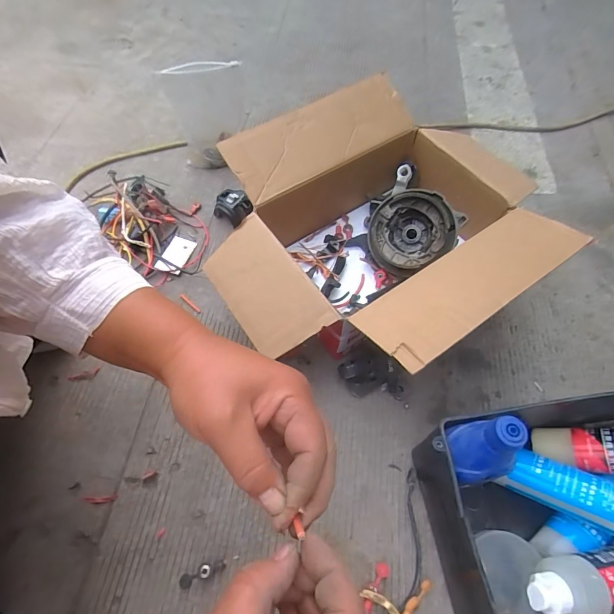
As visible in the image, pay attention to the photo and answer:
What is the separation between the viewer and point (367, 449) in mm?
495

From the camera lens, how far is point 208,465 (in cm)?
47.8

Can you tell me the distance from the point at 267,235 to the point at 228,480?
311 millimetres

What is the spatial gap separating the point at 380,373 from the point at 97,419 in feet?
1.246

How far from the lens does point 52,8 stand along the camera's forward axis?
1.187 m

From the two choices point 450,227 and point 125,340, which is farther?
point 450,227

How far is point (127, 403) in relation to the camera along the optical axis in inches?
20.30

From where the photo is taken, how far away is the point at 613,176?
779 mm

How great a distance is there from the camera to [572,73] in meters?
0.969

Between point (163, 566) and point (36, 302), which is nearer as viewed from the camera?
point (36, 302)

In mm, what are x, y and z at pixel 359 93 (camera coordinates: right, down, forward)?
(81, -329, 591)

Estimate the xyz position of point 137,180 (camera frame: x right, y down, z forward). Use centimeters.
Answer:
(-30.6, -22.8, 69.1)

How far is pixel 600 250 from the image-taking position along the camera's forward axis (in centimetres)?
67.7

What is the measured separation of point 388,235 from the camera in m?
0.595

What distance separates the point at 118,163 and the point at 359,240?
1.692 ft

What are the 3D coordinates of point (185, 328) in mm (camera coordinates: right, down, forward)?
(-78, 14, 246)

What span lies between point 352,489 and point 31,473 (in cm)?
39.8

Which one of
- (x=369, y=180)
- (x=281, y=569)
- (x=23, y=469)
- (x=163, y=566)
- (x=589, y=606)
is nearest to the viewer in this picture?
(x=281, y=569)

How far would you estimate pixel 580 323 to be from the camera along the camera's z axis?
23.67 inches

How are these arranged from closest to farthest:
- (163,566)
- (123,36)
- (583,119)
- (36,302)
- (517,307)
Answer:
(36,302), (163,566), (517,307), (583,119), (123,36)

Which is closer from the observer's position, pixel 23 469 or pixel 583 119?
pixel 23 469

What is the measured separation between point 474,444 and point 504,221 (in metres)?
0.325

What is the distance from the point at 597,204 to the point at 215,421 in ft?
2.767
